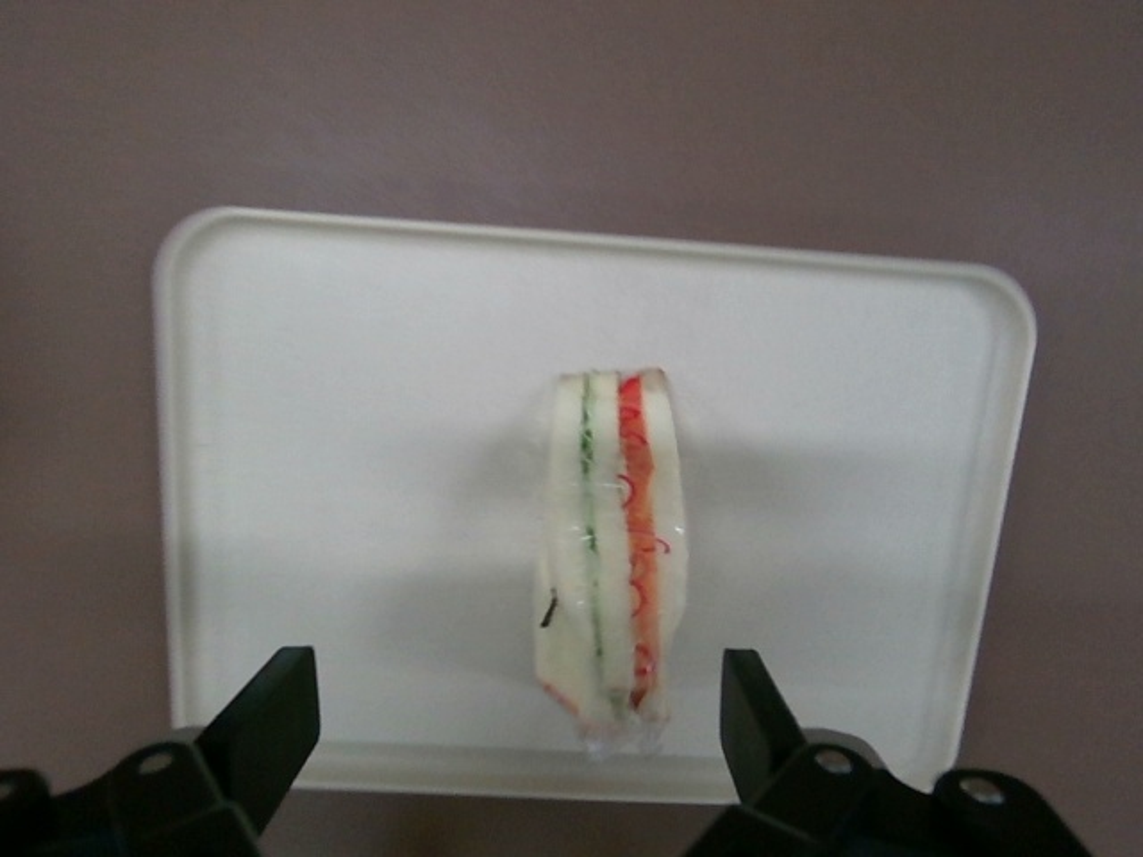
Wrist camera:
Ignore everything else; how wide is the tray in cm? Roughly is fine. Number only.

27

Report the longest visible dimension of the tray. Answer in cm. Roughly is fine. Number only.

38

